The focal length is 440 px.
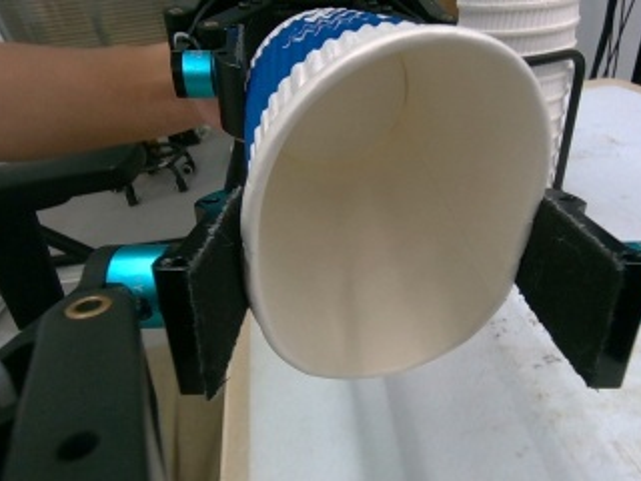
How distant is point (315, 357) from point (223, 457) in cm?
13.9

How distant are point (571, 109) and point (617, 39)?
3.931 ft

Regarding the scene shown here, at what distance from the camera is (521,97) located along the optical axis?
8.9 centimetres

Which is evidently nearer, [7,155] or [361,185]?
[361,185]

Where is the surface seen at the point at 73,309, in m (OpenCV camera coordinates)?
(-0.039, 0.011, 0.072)

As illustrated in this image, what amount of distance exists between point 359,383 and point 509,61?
0.189 m

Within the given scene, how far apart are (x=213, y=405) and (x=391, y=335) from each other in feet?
0.964

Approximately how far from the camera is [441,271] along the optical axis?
13.1 cm

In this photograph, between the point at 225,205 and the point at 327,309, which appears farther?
the point at 327,309

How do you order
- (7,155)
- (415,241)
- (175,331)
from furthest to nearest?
(7,155)
(415,241)
(175,331)

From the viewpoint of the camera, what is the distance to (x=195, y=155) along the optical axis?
221.3 cm

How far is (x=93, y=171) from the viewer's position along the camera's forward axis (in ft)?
1.354

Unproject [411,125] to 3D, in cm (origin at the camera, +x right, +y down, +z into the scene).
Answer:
(3.2, -4.0, 15.0)

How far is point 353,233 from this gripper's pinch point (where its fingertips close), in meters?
0.045

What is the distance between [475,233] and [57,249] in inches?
61.64

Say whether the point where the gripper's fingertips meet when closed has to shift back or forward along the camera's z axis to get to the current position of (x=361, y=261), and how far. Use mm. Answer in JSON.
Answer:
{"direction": "forward", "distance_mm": 34}

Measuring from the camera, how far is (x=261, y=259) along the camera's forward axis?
0.098 metres

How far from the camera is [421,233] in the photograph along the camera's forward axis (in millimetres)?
144

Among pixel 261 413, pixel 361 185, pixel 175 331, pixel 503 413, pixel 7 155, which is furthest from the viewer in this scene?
pixel 7 155

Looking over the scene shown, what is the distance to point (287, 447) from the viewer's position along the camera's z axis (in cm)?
21.0

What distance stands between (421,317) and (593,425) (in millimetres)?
133

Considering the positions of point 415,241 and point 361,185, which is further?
point 361,185

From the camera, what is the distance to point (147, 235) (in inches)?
64.18

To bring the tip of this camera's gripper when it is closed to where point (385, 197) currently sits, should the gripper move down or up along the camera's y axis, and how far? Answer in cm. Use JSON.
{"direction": "up", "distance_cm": 2.2}

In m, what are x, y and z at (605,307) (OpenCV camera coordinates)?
(0.051, 0.012, 0.074)

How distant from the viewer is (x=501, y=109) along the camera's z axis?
9.5 cm

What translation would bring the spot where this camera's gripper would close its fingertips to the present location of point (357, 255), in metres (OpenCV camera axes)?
(-0.004, -0.001, 0.036)
